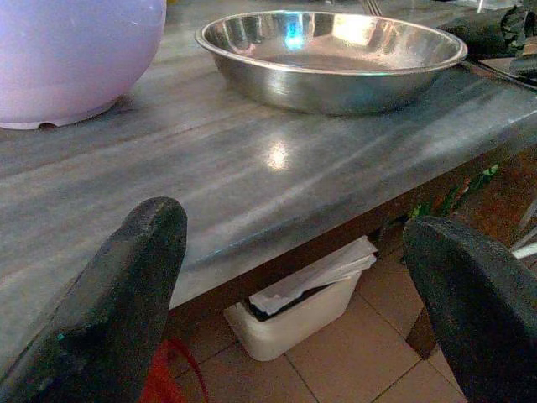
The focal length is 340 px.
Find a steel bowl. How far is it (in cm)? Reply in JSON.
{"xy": [331, 63], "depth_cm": 24.5}
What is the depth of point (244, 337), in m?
0.75
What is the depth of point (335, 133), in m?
0.17
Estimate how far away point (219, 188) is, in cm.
13.3
